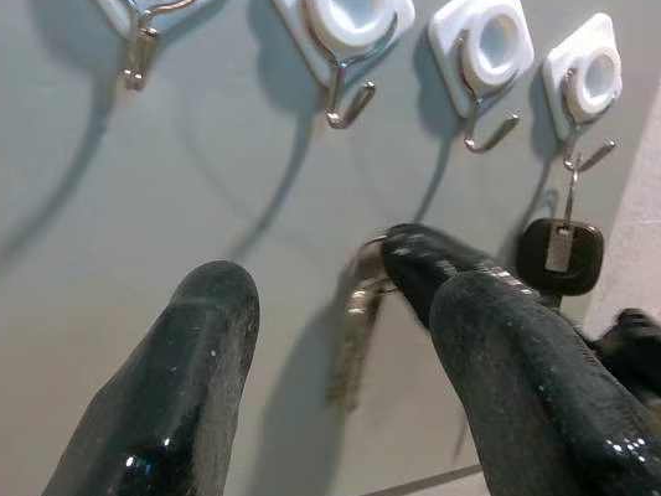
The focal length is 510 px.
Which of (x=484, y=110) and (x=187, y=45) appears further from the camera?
(x=484, y=110)

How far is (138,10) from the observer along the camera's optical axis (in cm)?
12.6

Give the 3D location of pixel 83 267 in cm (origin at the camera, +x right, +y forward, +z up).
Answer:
(-6.9, 13.7, -0.5)

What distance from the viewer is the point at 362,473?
22.4cm

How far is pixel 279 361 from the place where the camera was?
181mm

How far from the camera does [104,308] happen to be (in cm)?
14.4

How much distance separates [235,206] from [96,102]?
0.163 ft

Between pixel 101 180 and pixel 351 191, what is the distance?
8.3 cm

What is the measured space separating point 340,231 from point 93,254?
0.082 metres

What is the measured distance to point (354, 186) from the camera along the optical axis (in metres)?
0.180

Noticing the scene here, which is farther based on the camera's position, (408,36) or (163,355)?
(408,36)

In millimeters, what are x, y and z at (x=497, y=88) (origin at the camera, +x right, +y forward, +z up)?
(64, 196, 61)

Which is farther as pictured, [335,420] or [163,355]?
[335,420]

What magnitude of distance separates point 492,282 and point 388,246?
87mm

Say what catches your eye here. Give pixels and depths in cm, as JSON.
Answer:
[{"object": "black-headed key", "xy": [561, 254], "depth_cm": 22.4}]

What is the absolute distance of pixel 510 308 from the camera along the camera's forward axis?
82mm

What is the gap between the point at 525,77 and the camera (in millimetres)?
207

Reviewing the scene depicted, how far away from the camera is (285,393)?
185mm
